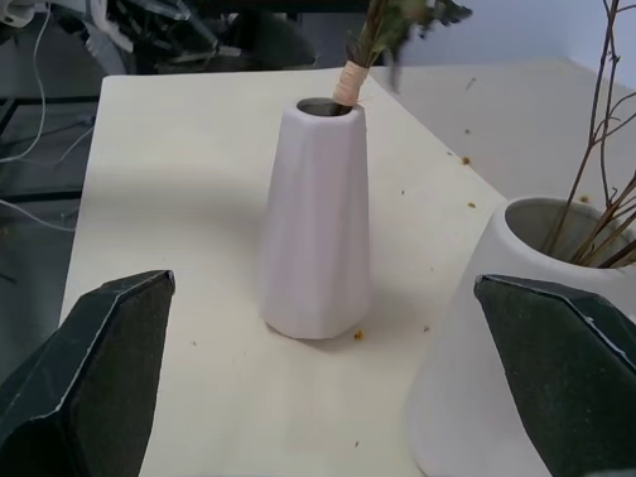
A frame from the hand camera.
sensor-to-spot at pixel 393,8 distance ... 9.1 inches.
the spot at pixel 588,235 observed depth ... 8.2 inches.
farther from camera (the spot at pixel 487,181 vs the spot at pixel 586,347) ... The spot at pixel 487,181.
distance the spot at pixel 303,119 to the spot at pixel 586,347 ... 7.9 inches.
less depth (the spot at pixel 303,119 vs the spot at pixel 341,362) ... The spot at pixel 303,119.
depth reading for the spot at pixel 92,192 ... 17.5 inches.
